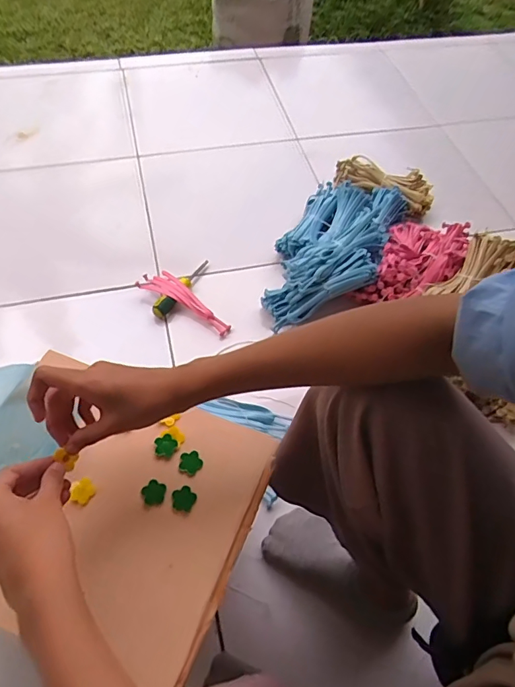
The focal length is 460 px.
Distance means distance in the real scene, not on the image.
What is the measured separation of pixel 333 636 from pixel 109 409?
442mm

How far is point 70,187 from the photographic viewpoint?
1513 mm

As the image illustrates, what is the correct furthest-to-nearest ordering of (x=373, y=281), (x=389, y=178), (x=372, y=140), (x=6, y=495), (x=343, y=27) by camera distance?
(x=343, y=27)
(x=372, y=140)
(x=389, y=178)
(x=373, y=281)
(x=6, y=495)

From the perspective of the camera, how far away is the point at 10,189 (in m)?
1.46

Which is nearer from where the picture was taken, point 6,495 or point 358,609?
point 6,495

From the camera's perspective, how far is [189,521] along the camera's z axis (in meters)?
0.43

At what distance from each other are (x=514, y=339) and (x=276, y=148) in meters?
0.90

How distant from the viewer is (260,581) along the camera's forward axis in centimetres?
61.5

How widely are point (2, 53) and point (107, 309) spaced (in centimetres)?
140.9

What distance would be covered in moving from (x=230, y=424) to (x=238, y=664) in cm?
32.1

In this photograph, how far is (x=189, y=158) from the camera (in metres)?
1.07

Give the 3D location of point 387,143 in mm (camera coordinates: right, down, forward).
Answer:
(313, -484, 1122)

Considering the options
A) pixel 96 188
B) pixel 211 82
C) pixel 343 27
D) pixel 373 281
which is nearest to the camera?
pixel 373 281

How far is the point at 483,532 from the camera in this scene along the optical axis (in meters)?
0.38

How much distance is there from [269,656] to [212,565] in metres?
0.26

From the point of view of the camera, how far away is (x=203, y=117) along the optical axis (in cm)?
133.1

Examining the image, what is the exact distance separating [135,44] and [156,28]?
0.13 m

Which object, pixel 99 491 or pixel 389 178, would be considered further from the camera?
pixel 389 178

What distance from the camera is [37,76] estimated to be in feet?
3.98

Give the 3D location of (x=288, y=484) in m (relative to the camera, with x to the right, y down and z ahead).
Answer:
(0.037, 0.166, 0.547)

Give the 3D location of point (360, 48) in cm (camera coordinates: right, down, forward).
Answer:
(29.1, -83.1, 130.8)

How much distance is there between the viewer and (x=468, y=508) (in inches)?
14.98
